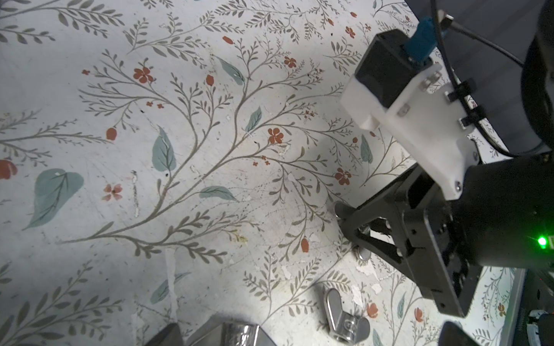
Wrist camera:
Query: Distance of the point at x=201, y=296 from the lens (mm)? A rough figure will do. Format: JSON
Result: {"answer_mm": 168}
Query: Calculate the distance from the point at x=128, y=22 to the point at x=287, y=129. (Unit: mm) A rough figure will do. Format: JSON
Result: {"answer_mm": 143}
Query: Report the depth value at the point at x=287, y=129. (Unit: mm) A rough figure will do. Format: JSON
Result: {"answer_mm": 245}
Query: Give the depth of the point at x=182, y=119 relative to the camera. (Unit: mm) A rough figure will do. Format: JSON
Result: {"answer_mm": 209}
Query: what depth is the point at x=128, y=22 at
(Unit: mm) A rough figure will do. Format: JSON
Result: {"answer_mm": 223}
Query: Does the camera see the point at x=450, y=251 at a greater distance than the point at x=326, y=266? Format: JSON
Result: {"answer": false}
